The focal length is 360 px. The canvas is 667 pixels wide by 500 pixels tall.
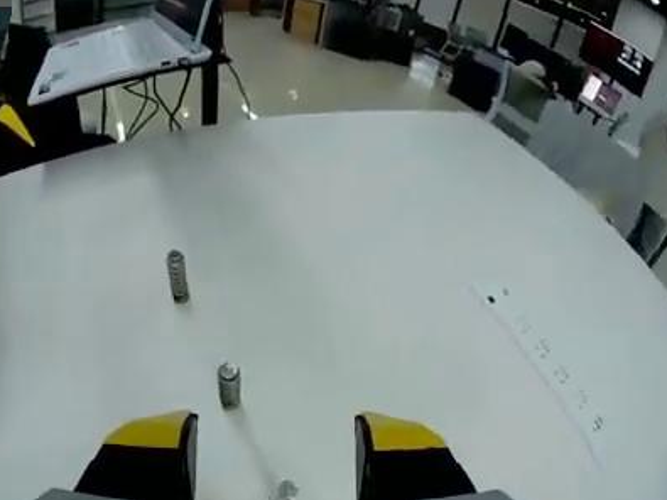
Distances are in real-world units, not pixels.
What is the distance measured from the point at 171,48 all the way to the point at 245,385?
0.47 m

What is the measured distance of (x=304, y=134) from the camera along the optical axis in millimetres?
608

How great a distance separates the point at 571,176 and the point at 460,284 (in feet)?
2.72

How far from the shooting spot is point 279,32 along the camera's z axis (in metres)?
4.70

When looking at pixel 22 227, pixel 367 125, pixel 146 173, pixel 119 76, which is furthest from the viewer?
pixel 367 125

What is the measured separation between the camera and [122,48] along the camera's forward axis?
437 mm

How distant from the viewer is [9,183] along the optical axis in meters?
0.37

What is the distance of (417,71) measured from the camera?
4.61m

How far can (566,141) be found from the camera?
0.90 meters

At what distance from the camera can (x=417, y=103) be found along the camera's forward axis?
3.38m

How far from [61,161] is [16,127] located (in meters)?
0.32

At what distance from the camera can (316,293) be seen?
0.35 m

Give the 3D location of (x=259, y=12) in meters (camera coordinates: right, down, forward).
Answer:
(-1.028, -3.902, 4.840)

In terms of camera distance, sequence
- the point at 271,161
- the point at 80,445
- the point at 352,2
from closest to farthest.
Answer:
the point at 80,445
the point at 271,161
the point at 352,2

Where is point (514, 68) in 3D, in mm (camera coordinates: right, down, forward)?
(1180, -1116, 1831)

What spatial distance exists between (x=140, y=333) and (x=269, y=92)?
2925 mm

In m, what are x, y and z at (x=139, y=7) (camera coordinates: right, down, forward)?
(-2.792, -3.870, 4.020)

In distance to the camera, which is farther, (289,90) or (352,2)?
(352,2)

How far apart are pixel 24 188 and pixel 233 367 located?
0.44 m

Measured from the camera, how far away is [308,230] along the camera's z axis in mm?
421

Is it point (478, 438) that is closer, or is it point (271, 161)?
point (478, 438)

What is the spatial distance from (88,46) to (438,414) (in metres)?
0.75

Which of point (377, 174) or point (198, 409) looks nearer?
point (198, 409)
